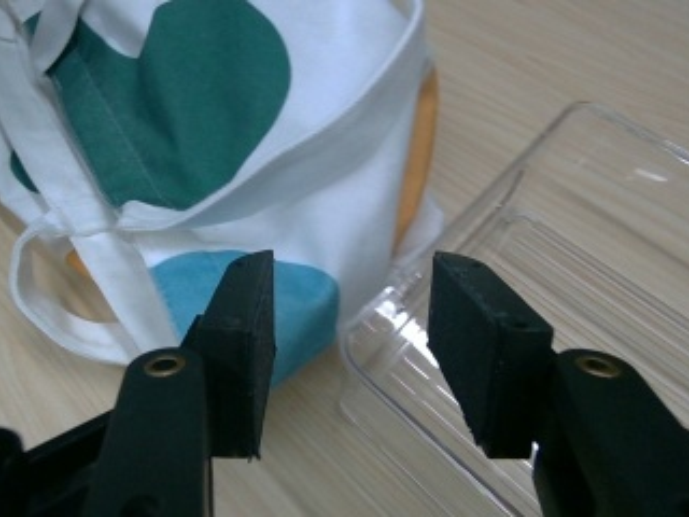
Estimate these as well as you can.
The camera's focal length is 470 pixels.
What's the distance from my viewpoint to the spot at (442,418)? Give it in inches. Roughly 8.3 inches from the viewpoint.
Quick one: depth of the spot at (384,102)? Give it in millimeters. Looks like 185 millimeters.
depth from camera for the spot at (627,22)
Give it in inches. Approximately 14.3 inches.
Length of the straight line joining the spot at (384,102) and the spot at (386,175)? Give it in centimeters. Roughly 2.8 centimeters.
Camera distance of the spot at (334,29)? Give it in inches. 8.6 inches or so.
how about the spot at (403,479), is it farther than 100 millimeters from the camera Yes
